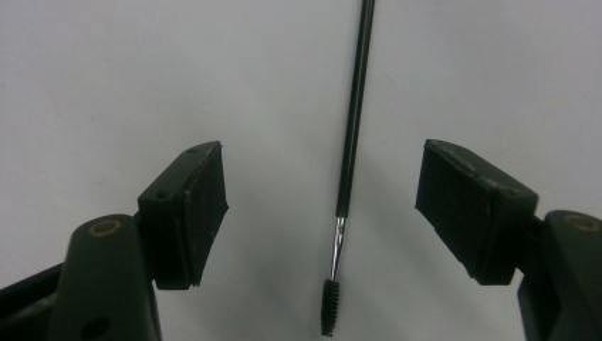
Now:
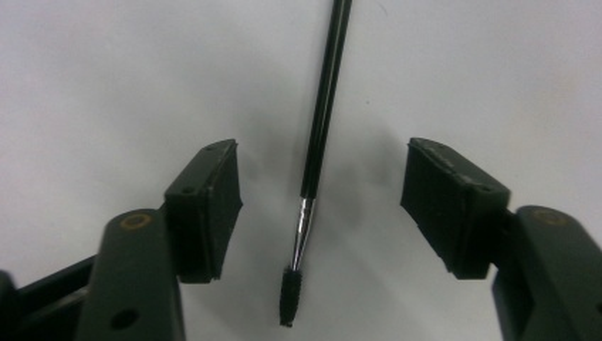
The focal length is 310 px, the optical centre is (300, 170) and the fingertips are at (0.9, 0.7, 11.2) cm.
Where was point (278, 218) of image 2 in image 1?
[316, 235]
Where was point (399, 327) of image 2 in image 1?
out of view
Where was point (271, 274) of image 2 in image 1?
[313, 288]
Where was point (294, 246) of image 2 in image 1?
[332, 260]
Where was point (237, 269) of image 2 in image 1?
[275, 283]
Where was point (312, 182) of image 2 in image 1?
[345, 201]
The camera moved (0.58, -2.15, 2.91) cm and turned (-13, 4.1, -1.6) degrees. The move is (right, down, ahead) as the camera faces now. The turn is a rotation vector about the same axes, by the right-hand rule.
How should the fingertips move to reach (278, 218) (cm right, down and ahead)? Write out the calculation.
In image 1: (316, 235)
Lens distortion: small
Corrected for the turn = (316, 235) rotated by (13, -4.1, 1.6) degrees = (293, 164)
Disparity in y = 164 - 218 = -54 px
Pixels from centre = 164 - 170 = -6 px
Depth = (focal length × move down - pixels from centre × move ahead) / disparity = (310 × (-2.15) - (-6) × 2.91) / (-54) = (-666.5 - (-17.46)) / (-54) = -649.04 / (-54) = 12.0 cm
Right of the camera = (x - centre x) × depth / focal length = (278 - 300) × 12.0 / 310 = -0.9 cm
Down from the camera = (y - centre y) × depth / focal length = (218 - 170) × 12.0 / 310 = 1.9 cm
Offset = (right, down, depth) - fingertips = (-0.9, 1.9, 12.0) - (0.9, 0.7, 11.2) = (-1.8, 1.2, 0.8) cm
Between the fingers? maybe
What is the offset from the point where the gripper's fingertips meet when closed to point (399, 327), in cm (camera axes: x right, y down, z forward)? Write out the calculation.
In image 1: out of view, so can't triangulate
Depth ≈ 13.3 cm
Right of the camera = (x - centre x) × depth / focal length = (399 - 300) × 13.3 / 310 = 4.2 cm
Down from the camera = (y - centre y) × depth / focal length = (327 - 170) × 13.3 / 310 = 6.7 cm
Offset = (right, down, depth) - fingertips = (4.2, 6.7, 13.3) - (0.9, 0.7, 11.2) = (3.3, 6.0, 2.1) cm
Between the fingers? no
